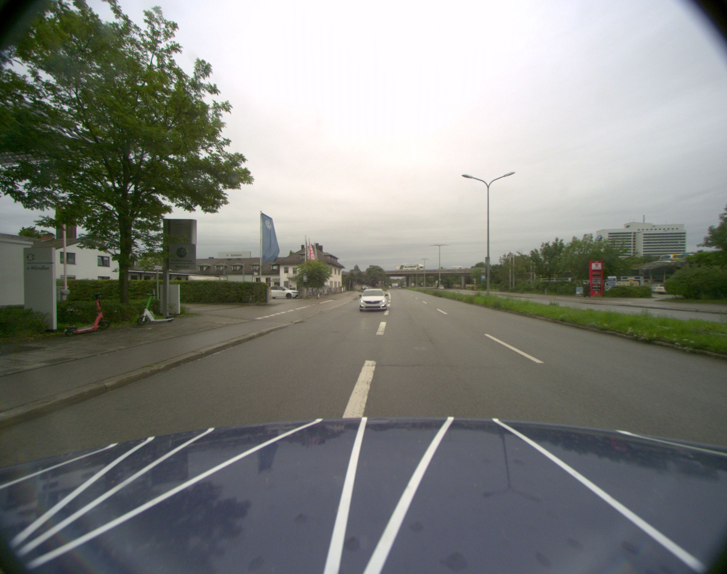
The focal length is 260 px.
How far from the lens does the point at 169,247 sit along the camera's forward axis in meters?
10.4

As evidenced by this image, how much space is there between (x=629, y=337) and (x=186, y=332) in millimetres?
13521

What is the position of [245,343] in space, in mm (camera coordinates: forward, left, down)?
(8036, 3754, 1681)

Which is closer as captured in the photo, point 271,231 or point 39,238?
point 271,231

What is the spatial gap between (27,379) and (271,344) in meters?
4.62

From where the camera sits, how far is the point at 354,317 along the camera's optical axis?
14.3 m

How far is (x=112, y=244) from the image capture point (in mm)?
9811

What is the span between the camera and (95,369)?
523 cm

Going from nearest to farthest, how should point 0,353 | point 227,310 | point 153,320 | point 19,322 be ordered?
point 0,353
point 19,322
point 153,320
point 227,310

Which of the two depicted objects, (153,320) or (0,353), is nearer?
(0,353)

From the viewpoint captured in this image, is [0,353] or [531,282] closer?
[0,353]

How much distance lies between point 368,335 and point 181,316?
33.3 ft

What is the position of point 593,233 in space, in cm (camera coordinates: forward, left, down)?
(3402, -3050, -748)

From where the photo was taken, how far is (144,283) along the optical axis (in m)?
20.2

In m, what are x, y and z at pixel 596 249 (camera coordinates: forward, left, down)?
(32.25, -29.27, -5.13)

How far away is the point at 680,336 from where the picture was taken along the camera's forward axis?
5724mm

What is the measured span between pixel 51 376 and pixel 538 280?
55.6m

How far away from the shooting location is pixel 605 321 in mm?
7740

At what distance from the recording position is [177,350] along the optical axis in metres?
6.87

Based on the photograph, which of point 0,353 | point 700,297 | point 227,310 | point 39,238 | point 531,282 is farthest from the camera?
point 531,282

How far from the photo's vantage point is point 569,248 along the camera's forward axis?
35153mm

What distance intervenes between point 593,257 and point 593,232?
172 inches

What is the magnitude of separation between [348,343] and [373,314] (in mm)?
7404
